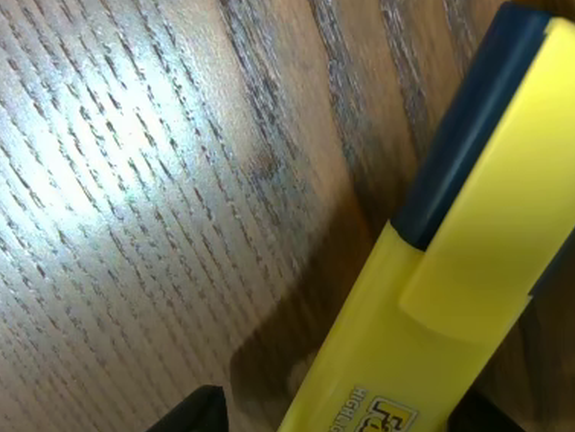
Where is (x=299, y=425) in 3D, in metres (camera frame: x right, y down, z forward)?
(0.002, 0.034, 0.080)

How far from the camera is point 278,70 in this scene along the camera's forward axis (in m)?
0.076

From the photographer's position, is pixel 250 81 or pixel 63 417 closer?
pixel 250 81

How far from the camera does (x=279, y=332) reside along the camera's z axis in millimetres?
94

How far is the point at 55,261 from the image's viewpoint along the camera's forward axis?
0.097 meters

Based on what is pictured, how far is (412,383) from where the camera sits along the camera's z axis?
0.073 meters

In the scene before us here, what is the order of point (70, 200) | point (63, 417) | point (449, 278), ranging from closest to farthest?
1. point (449, 278)
2. point (70, 200)
3. point (63, 417)

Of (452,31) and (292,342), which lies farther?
(292,342)

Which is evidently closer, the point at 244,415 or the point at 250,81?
the point at 250,81

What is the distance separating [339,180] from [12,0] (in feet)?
0.184

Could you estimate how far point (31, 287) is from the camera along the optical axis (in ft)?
0.330

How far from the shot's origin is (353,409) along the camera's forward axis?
7.6 centimetres

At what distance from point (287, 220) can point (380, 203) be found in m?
0.016

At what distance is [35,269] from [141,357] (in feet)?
0.087

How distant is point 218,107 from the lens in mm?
80

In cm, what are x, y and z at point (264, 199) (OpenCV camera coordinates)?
(-0.4, -0.3, 8.4)

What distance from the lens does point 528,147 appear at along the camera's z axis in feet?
0.196

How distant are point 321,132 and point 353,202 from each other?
1.3cm

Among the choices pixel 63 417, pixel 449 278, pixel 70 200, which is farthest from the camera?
pixel 63 417

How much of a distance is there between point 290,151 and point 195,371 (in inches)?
2.00

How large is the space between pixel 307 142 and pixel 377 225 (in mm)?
18

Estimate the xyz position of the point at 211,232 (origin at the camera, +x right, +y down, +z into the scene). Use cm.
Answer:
(-1.3, 0.3, 8.9)

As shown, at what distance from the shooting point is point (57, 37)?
0.263 feet
